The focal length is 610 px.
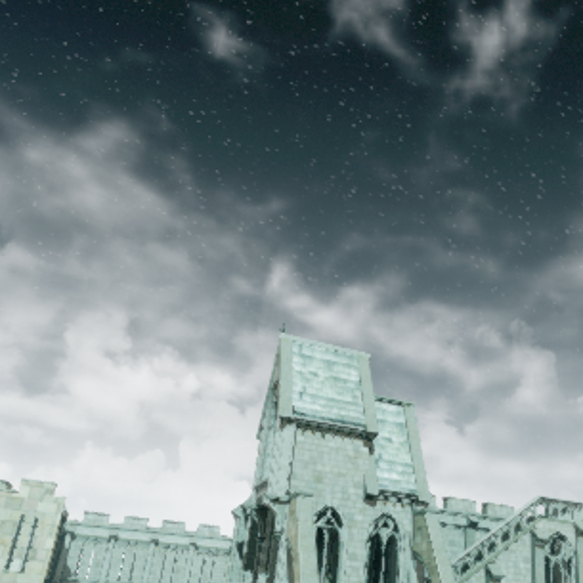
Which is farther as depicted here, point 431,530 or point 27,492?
point 27,492

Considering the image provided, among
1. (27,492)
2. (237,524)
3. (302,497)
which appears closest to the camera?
(302,497)

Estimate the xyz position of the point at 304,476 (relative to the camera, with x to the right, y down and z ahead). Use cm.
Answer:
(82, 969, 3090)

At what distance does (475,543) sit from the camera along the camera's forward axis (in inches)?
1271

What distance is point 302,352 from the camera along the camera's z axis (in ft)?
117

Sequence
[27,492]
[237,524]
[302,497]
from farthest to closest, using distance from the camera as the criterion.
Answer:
1. [27,492]
2. [237,524]
3. [302,497]

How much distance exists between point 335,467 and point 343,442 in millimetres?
1421

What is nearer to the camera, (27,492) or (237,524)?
(237,524)

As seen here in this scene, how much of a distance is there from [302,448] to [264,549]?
608 centimetres

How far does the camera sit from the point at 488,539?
3244 cm

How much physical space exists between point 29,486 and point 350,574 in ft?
97.4

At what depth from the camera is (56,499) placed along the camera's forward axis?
161 feet

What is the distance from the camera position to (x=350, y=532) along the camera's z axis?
30.2 metres

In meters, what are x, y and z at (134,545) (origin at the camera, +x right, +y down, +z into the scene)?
(-14.73, 25.09, 60.58)

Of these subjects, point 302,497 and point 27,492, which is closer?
point 302,497

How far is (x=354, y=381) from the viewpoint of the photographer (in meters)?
35.0

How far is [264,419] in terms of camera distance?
35374 mm

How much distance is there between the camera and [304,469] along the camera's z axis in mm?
31068

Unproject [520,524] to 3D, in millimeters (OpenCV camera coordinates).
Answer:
(13703, 14055, 33416)

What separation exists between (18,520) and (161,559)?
686 inches

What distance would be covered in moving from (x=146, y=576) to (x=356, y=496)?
36948mm

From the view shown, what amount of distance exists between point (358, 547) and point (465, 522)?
8931 mm

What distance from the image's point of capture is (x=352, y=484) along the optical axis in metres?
31.3
